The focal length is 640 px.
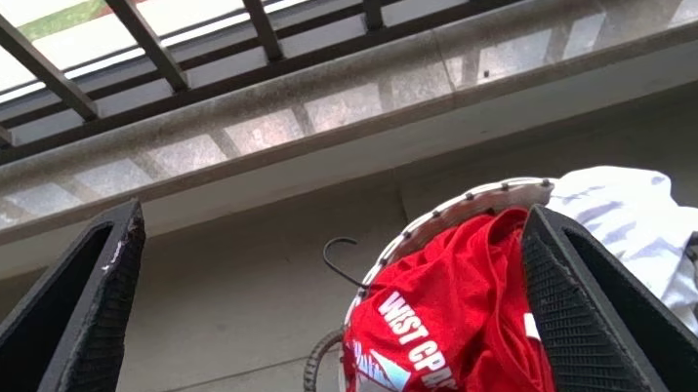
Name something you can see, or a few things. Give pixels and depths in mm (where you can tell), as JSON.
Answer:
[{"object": "laundry basket", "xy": [462, 212]}, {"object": "white shirt", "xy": [629, 212], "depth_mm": 730}, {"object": "garment", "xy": [453, 376]}]

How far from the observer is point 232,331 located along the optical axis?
3.614 ft

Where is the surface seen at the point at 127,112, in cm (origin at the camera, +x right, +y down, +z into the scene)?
(-31.5, -11.9, 89.0)

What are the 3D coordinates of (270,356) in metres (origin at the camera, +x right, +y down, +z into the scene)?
(-0.137, 0.278, 1.088)

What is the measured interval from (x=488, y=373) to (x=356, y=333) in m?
0.137

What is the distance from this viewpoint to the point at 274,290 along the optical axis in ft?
3.653

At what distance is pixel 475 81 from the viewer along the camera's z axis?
95.5cm

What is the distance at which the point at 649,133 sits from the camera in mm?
1122

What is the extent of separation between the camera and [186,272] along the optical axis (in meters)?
1.125

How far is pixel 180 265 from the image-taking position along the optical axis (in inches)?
44.40

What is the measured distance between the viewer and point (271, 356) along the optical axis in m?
1.088

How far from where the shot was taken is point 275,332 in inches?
43.25
